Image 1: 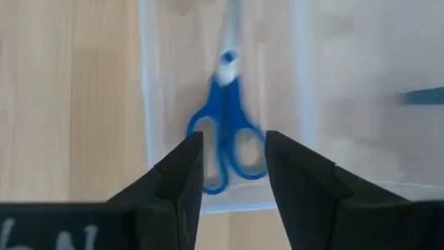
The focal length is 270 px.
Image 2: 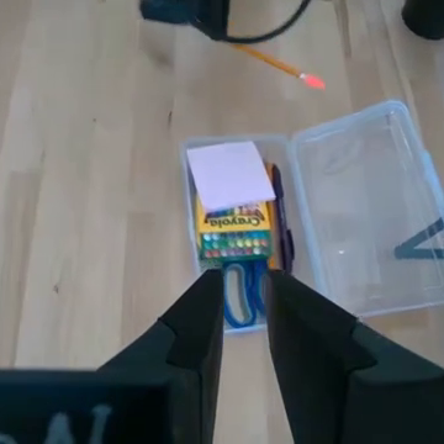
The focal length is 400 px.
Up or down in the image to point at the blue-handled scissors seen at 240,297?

Down from the camera's view.

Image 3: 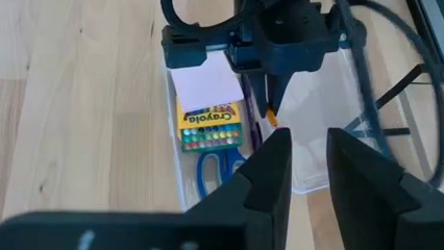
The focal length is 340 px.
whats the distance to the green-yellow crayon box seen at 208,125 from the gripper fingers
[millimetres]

About 304 millimetres from the green-yellow crayon box seen at 208,125.

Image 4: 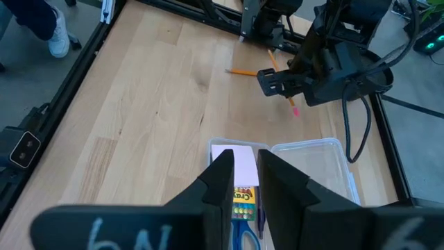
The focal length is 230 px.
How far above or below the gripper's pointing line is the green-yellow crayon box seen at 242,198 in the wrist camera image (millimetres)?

Estimate: 186 millimetres down.

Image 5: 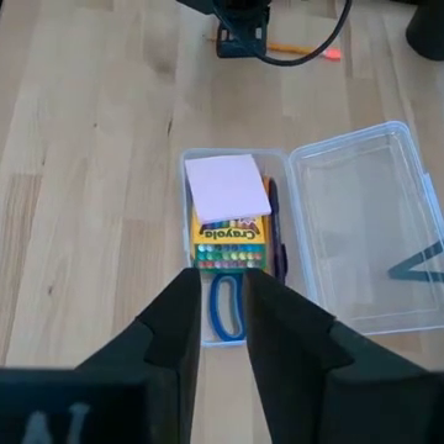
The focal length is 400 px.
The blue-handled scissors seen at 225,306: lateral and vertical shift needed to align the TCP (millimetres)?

Correction is 33 millimetres right and 179 millimetres down.

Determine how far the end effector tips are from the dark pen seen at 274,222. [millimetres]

363 millimetres.

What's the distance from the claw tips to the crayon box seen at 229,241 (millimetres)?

Approximately 296 millimetres.

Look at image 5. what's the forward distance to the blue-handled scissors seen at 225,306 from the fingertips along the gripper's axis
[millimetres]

265 millimetres more.

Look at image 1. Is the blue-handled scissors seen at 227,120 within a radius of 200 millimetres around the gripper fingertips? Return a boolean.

True

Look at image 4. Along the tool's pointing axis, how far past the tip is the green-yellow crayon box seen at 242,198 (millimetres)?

Estimated 202 millimetres.

